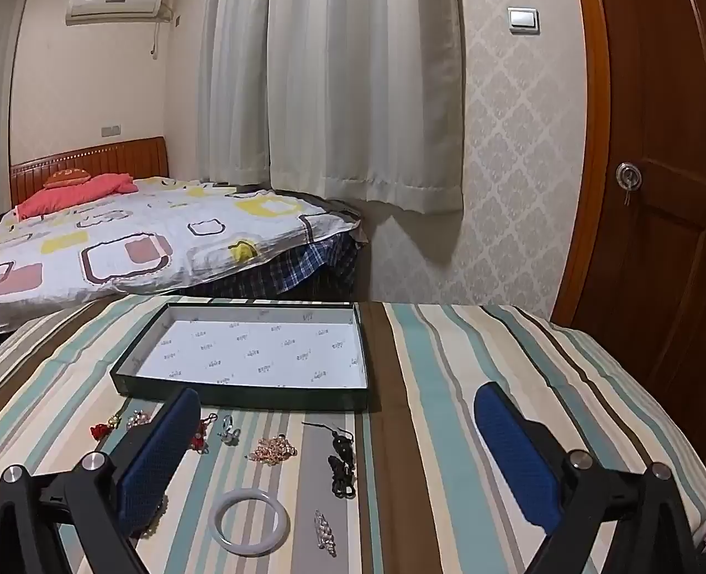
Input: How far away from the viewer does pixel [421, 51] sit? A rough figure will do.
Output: 76 cm
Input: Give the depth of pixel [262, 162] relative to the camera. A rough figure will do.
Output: 146 cm
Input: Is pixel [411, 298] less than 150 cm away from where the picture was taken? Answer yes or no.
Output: yes
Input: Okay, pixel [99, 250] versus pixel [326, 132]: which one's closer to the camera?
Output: pixel [99, 250]
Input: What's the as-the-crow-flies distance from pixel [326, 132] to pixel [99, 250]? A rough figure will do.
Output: 81 cm
